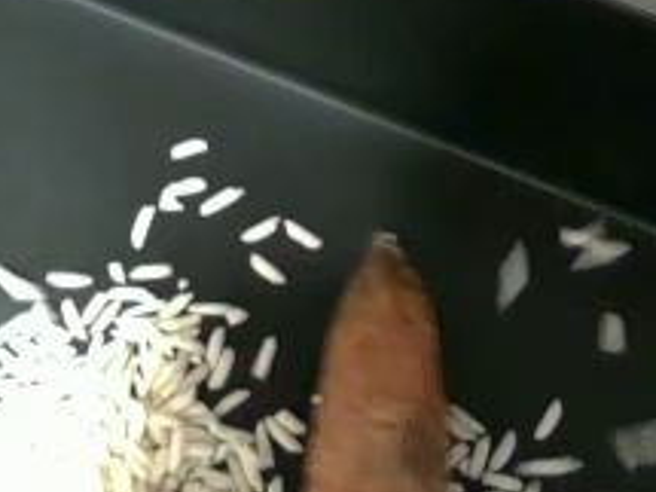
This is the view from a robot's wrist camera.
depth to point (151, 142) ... 6 inches
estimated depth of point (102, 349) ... 6 inches
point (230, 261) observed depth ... 6 inches
